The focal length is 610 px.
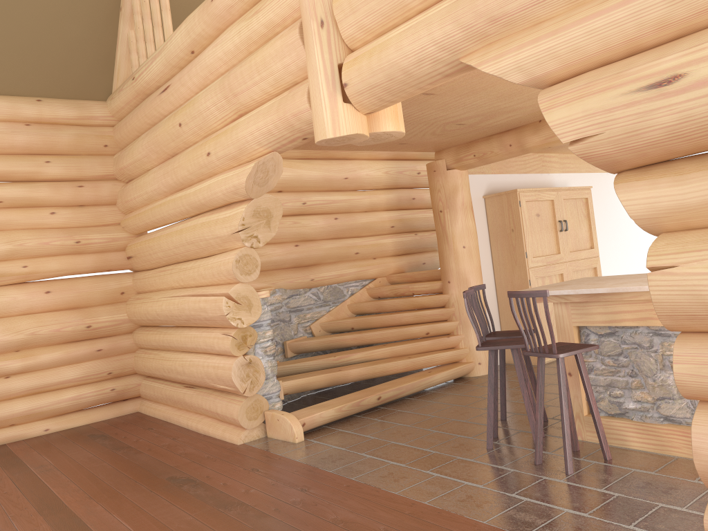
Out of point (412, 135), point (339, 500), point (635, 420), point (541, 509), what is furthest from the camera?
point (412, 135)

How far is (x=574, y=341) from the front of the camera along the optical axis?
499 centimetres

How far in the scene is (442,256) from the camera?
8272mm

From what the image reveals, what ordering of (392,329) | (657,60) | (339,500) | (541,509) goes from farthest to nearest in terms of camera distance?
(392,329) → (339,500) → (541,509) → (657,60)

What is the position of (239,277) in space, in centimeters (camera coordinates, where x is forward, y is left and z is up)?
(622, 116, -12)

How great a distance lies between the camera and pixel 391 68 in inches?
156

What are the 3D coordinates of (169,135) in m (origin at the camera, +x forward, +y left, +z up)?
(6.94, 2.09, 1.47)

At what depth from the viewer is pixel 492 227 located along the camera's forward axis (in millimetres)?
8678

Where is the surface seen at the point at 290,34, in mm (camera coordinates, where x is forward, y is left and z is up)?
(4793, 495, 1803)

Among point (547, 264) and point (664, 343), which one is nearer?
point (664, 343)

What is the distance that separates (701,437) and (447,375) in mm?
5133

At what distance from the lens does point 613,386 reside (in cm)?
481

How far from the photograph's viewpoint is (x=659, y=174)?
9.16 ft

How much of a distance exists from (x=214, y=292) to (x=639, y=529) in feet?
14.7

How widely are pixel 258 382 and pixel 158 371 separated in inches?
87.6

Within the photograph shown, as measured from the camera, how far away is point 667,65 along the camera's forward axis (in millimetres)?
2563

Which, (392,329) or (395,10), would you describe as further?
(392,329)

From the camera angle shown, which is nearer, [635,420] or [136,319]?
[635,420]

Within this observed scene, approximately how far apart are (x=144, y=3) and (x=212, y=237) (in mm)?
3397

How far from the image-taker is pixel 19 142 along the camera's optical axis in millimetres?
7877

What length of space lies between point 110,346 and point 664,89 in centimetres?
772

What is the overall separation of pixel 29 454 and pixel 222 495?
134 inches

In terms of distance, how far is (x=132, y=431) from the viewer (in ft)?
24.4
